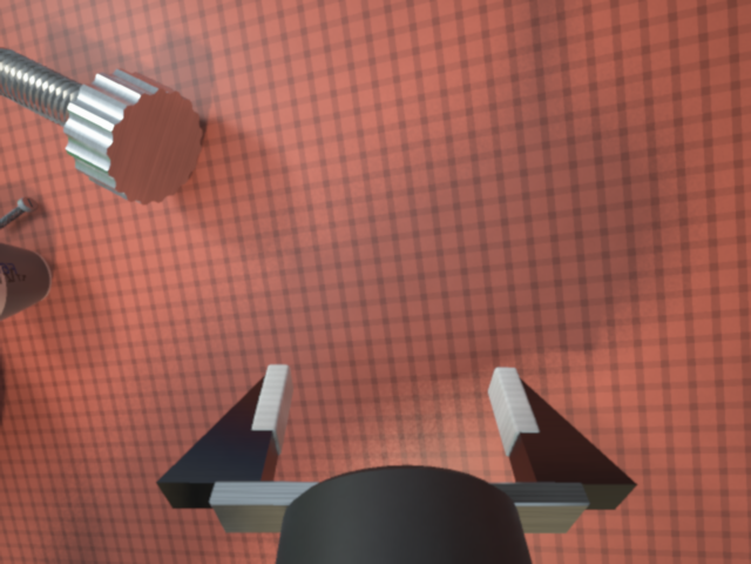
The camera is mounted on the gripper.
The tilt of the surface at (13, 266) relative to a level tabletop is 75°.
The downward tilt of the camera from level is 76°.
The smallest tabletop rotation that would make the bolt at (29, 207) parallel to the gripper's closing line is 28°.
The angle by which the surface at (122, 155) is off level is 90°.
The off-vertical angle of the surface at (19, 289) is 15°.
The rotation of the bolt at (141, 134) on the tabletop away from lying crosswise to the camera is 26°.
